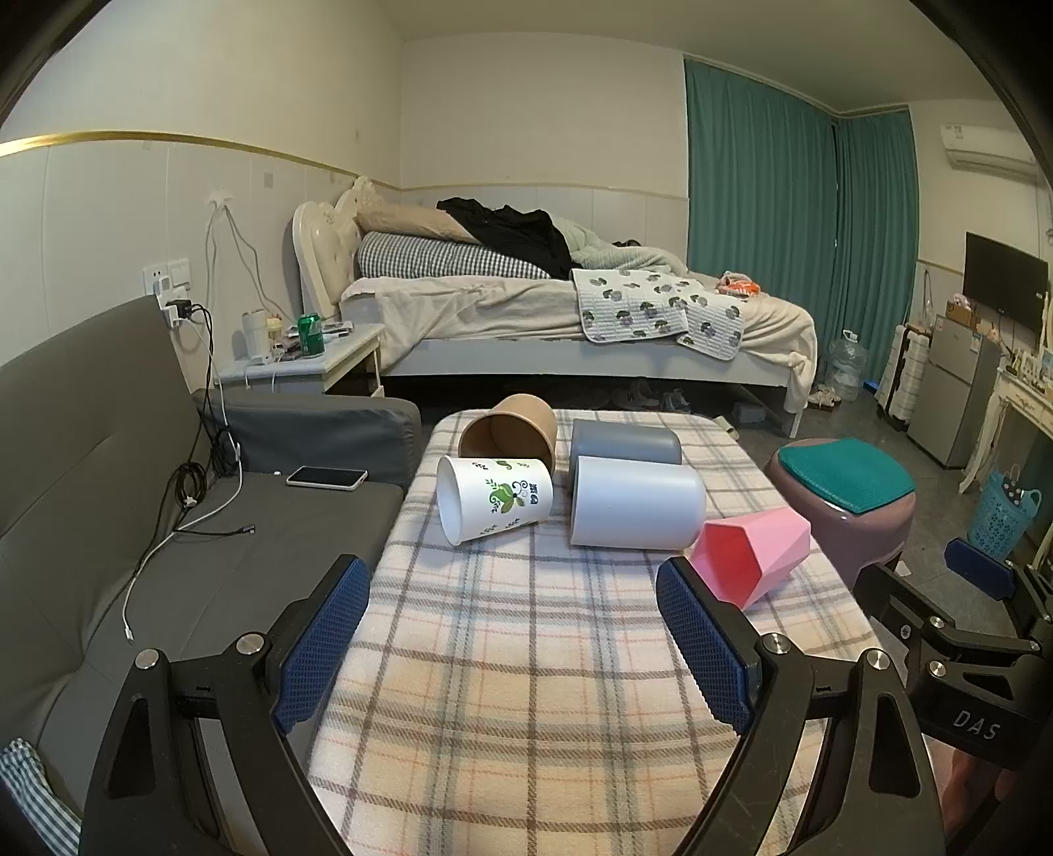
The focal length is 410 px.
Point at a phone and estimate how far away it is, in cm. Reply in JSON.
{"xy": [308, 477], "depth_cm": 75.2}
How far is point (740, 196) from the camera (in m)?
2.29
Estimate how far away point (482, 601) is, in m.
0.27
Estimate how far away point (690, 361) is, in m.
1.42
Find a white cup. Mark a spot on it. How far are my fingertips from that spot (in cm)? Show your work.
Where the fingertips would meet: pixel (510, 556), depth ≈ 13.1 cm
White cup: pixel (484, 494), depth ≈ 29.7 cm
Forward = object depth - fingertip depth = 29.7 - 13.1 = 16.6 cm
Right of the fingertips ≈ -1.9 cm
Down from the fingertips ≈ -0.3 cm
Distance = √(forward² + right² + down²) = √(16.6² + (-1.9)² + (-0.3)²) = 16.7 cm
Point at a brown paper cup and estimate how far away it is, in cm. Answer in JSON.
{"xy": [520, 426], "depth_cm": 37.0}
